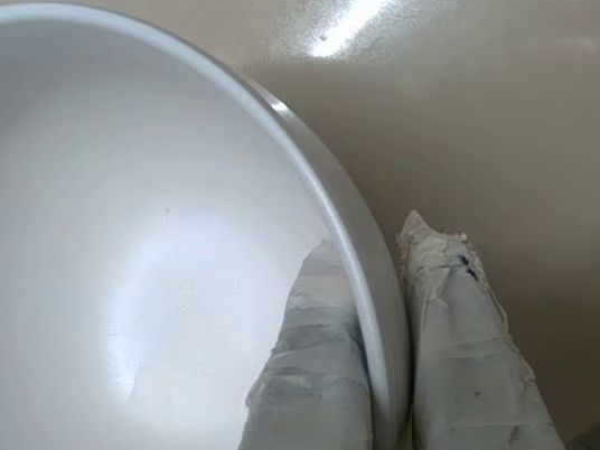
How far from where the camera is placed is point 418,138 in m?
0.181

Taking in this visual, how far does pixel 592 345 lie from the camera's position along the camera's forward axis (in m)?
0.174

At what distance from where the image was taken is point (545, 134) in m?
0.171

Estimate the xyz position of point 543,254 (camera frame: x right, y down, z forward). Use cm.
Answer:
(6.0, 0.8, 17.5)

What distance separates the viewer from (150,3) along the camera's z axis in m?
0.197

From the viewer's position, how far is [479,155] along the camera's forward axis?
176 mm

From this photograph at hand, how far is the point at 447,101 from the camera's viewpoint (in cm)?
17.7

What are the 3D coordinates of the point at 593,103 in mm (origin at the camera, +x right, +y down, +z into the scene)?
(68, -28, 167)

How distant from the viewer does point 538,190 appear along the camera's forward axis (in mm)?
173

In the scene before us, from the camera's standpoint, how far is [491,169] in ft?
0.577

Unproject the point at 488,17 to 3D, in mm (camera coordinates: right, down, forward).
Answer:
(44, -48, 171)

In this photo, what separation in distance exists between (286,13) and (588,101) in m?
0.076

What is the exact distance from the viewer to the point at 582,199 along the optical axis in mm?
170
